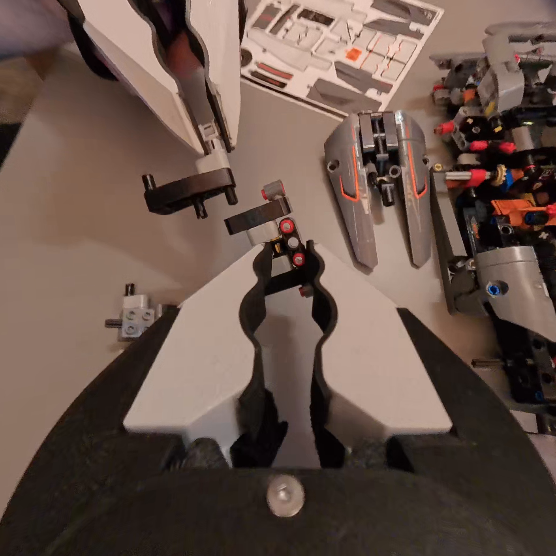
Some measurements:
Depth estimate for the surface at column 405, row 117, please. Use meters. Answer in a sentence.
The surface at column 405, row 117 sits 0.213 m from the camera.

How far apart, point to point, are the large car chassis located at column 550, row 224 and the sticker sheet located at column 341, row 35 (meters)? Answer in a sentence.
The straight-line distance between the large car chassis located at column 550, row 224 and the sticker sheet located at column 341, row 35 is 0.233 m.

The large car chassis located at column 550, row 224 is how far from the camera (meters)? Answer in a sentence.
The distance from the camera to the large car chassis located at column 550, row 224 comes out to 0.162 m.

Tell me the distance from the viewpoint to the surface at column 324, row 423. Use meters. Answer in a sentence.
The picture puts the surface at column 324, row 423 at a depth of 0.077 m.

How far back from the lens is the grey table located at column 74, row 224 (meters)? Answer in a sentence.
The distance from the camera to the grey table located at column 74, row 224 is 0.223 m.

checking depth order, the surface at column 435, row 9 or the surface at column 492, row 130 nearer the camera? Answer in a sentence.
Between the surface at column 435, row 9 and the surface at column 492, row 130, the one more in the foreground is the surface at column 492, row 130.

